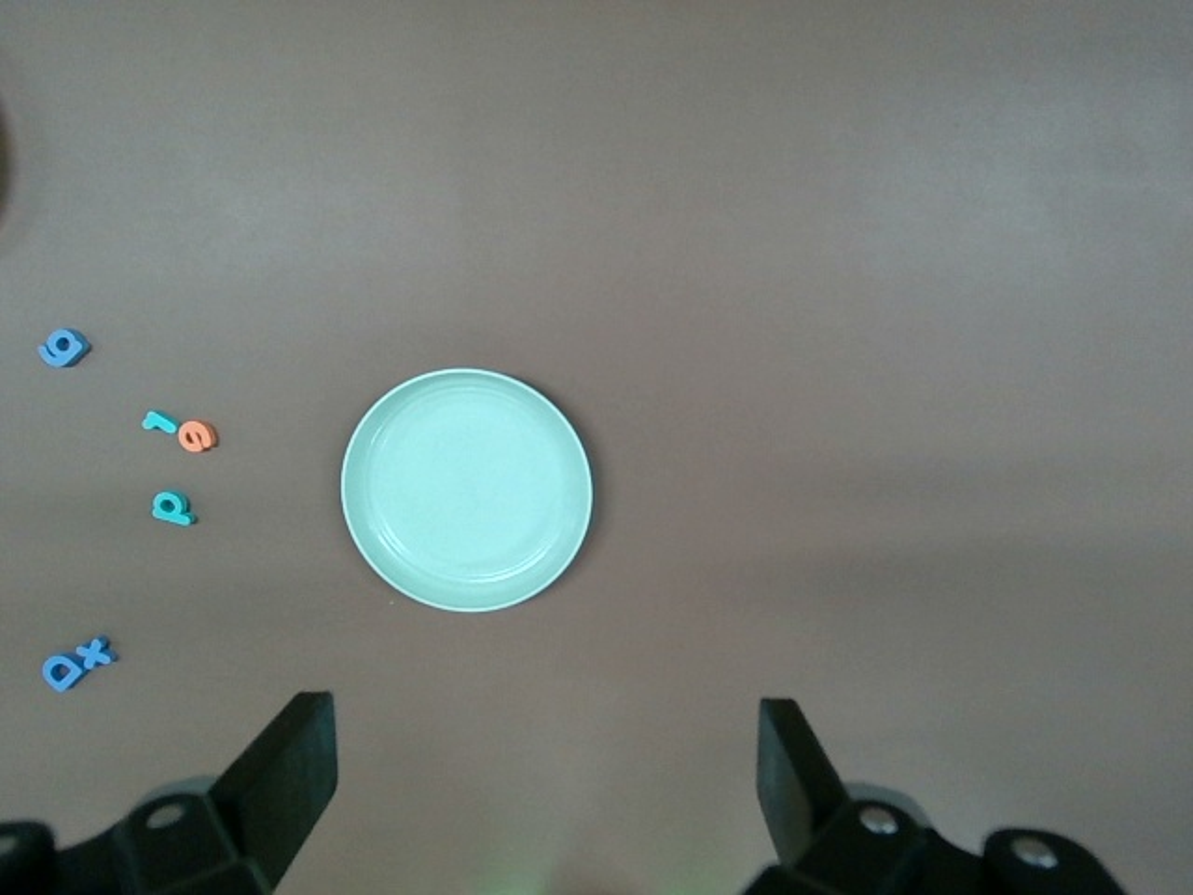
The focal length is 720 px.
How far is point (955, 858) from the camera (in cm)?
10.3
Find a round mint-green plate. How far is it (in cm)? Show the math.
Location: (466, 483)
Endpoints: (342, 490), (591, 490)
Size in pixels = 591 - 342 = 249 px
Physical size ≈ 19.8 cm
Distance from the camera = focal length · physical size / size in pixels = 720 · 19.8 / 249 = 57.3 cm
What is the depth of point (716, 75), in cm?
53.2
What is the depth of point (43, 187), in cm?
55.4
